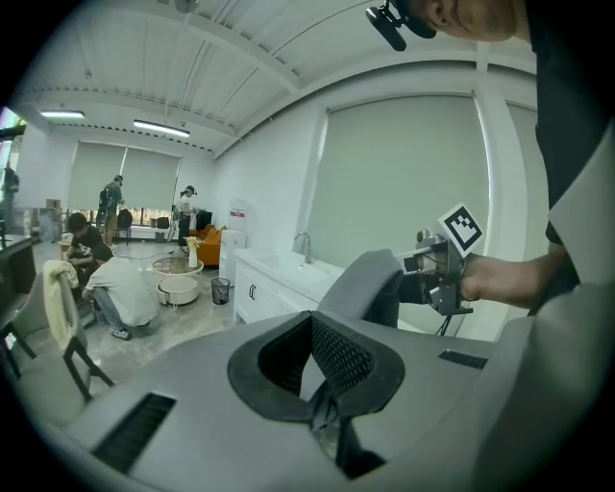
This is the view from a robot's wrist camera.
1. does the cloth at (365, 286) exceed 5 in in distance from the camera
yes
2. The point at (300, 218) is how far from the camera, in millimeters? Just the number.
1557
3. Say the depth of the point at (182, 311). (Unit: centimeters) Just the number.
123.8
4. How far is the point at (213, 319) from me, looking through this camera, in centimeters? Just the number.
131.6
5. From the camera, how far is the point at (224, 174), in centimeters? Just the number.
327.7
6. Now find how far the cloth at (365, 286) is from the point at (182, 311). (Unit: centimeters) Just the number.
199.5
